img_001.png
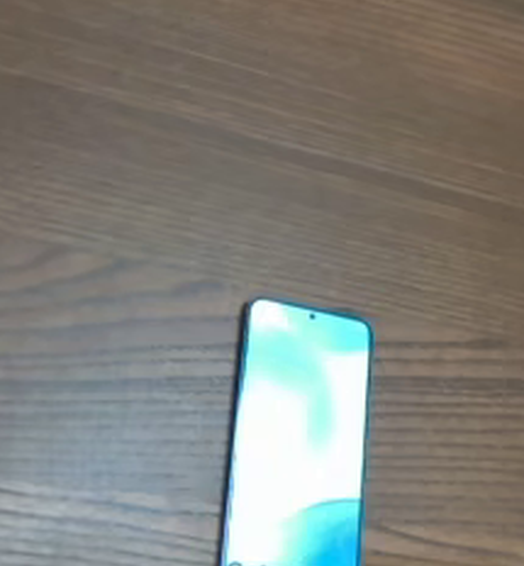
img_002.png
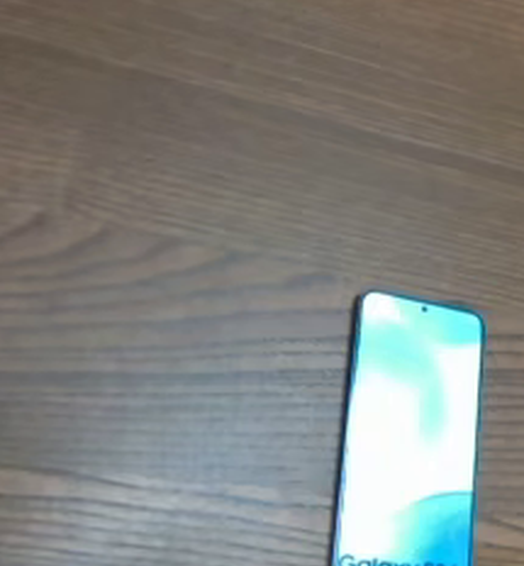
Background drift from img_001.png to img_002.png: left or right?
right
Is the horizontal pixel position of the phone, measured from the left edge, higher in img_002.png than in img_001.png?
yes
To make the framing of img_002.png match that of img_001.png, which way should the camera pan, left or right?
right
